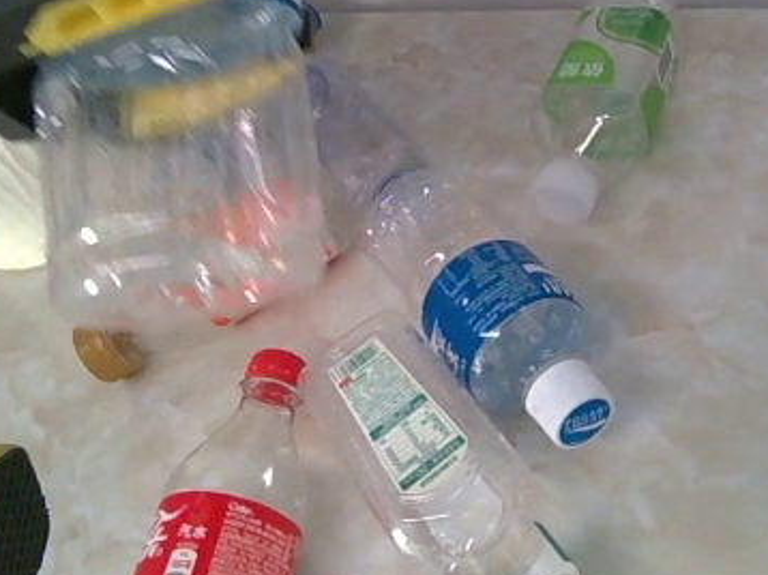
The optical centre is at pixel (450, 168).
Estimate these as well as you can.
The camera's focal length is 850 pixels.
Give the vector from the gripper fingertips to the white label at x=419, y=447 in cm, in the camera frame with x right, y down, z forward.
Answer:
(-1.3, 7.2, 22.9)
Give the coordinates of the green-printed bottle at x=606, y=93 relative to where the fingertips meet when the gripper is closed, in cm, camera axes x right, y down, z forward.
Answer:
(8.2, -7.5, 35.6)
